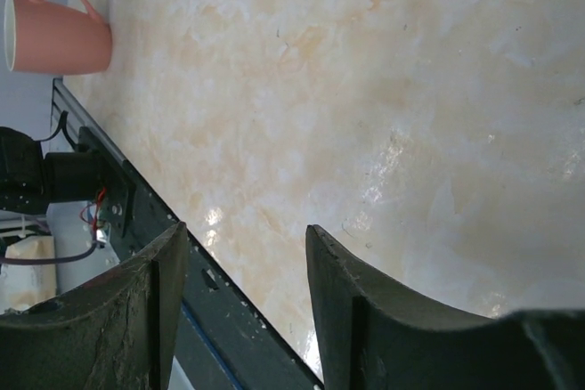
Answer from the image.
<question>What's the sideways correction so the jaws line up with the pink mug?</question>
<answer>left 8.3 in</answer>
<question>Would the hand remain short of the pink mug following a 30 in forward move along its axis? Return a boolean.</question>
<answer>false</answer>
